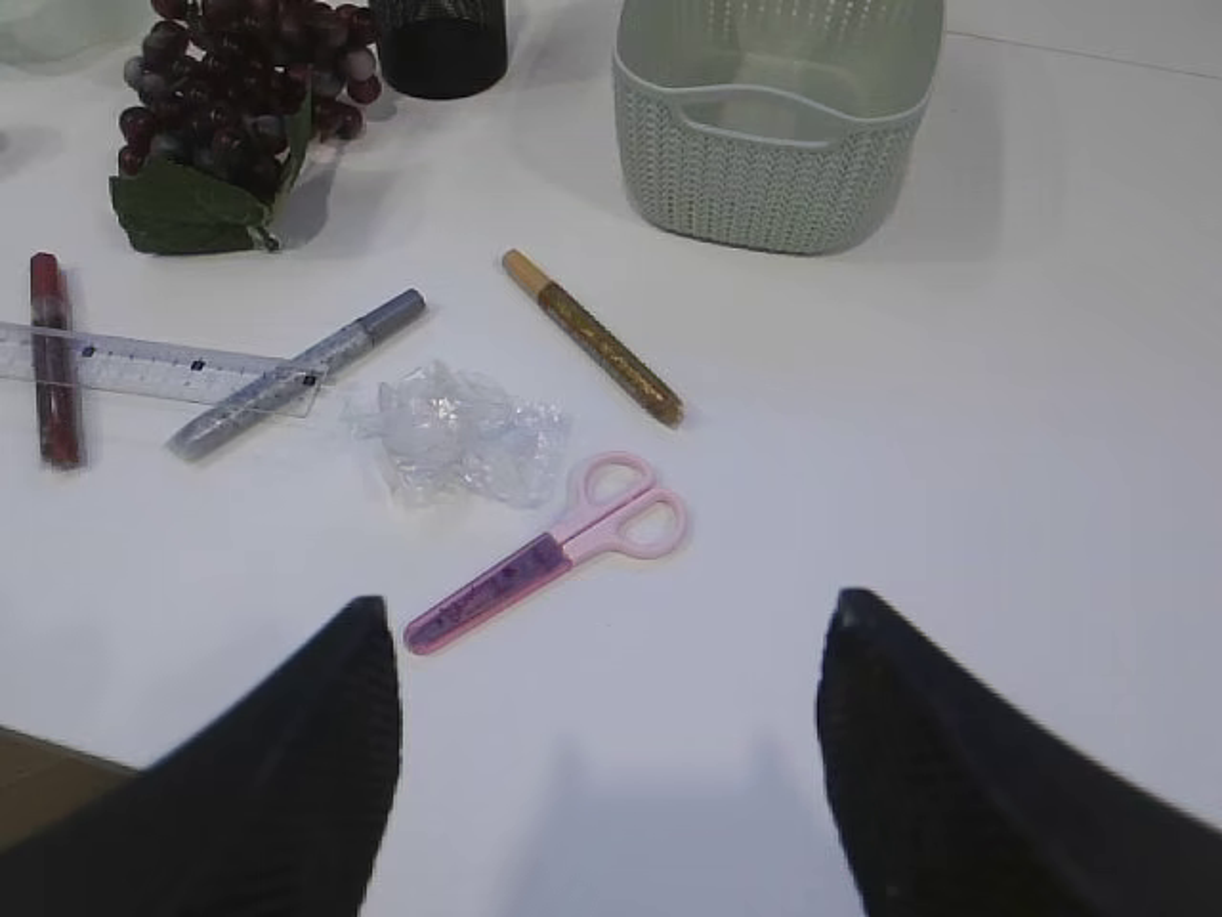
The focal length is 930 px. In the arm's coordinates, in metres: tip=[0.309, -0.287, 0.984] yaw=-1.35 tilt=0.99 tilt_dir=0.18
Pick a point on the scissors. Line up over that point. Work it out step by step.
Scissors: at (592, 530)
Where the gripper would land: (564, 864)
Error right in the image ≈ 0.010 m
Error up in the image ≈ 0.123 m
Image right, in the arm's axes = (cos(yaw), sin(yaw)) = (cos(-1.35), sin(-1.35)) = (0.219, -0.976)
Image up, in the arm's axes = (-sin(yaw), cos(yaw)) = (0.976, 0.219)
Move = error right × image right + error up × image up = 0.010 × (0.219, -0.976) + 0.123 × (0.976, 0.219) = (0.122, 0.017) m
Target = tip + move = (0.309, -0.287) + (0.122, 0.017) = (0.431, -0.270) m
Distance to move = √(0.122² + 0.017²) = 0.123 m
Lined up already (within 0.02 m)? 0.123 ≥ 0.02, so no
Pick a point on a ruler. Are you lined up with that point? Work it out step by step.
Ruler: at (111, 363)
Where the gripper would land: (564, 864)
Error right in the image ≈ -0.199 m
Error up in the image ≈ 0.205 m
Image right, in the arm's axes = (cos(yaw), sin(yaw)) = (cos(-1.35), sin(-1.35)) = (0.219, -0.976)
Image up, in the arm's axes = (-sin(yaw), cos(yaw)) = (0.976, 0.219)
Move = error right × image right + error up × image up = -0.199 × (0.219, -0.976) + 0.205 × (0.976, 0.219) = (0.156, 0.239) m
Target = tip + move = (0.309, -0.287) + (0.156, 0.239) = (0.465, -0.048) m
Distance to move = √(0.156² + 0.239²) = 0.285 m
Lined up (within 0.02 m)? 0.285 ≥ 0.02, so no
